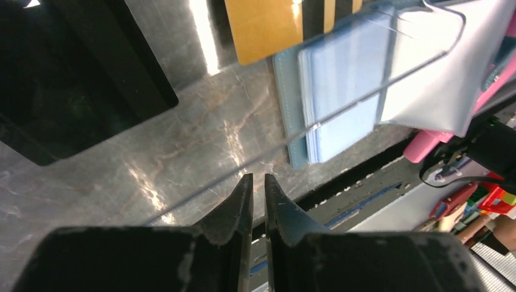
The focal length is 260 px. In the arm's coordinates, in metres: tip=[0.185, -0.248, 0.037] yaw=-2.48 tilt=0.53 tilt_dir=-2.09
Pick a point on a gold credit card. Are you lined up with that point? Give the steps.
Gold credit card: at (273, 24)
Spot straight below the gripper: (235, 147)
Offset right in the image ≈ 0.016 m
Offset up in the image ≈ 0.078 m
Image right, in the arm's axes = (cos(yaw), sin(yaw)) = (cos(-2.48), sin(-2.48)) = (-0.789, -0.614)
Image up, in the arm's axes = (-sin(yaw), cos(yaw)) = (0.614, -0.789)
Move = offset right × image right + offset up × image up = 0.016 × (-0.789, -0.614) + 0.078 × (0.614, -0.789) = (0.035, -0.071) m
Target = tip + move = (0.185, -0.248) + (0.035, -0.071) = (0.220, -0.319) m
Distance to move = √(0.035² + (-0.071)²) = 0.079 m
Lined up (within 0.02 m)? 0.079 ≥ 0.02, so no
